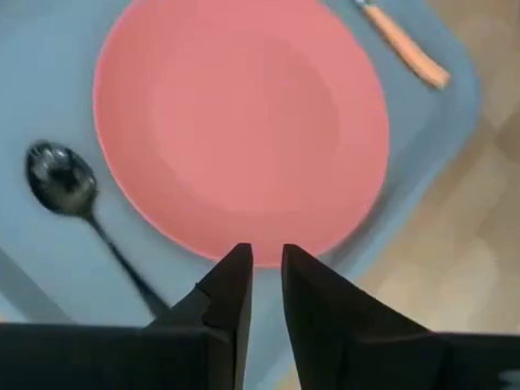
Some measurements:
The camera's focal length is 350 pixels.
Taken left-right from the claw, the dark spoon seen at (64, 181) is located 13 cm left.
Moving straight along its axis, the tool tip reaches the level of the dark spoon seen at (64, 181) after 14 cm.
